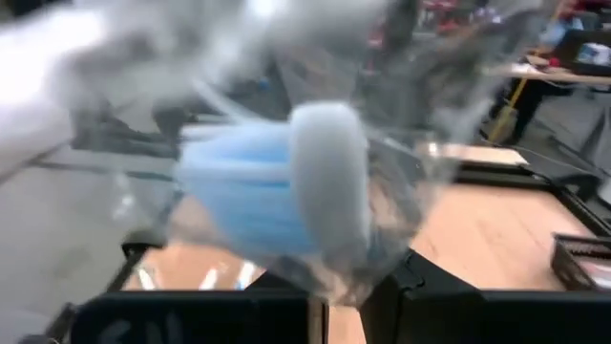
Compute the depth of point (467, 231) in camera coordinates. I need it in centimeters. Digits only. 51.8
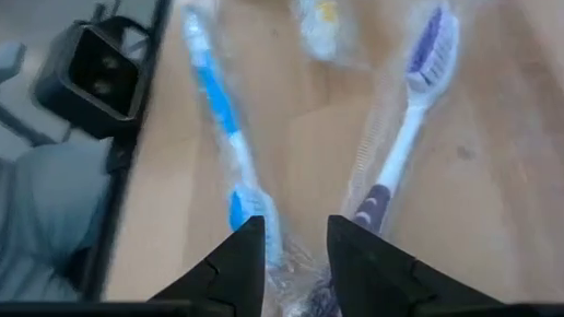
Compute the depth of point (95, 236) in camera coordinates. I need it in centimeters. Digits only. 17.8
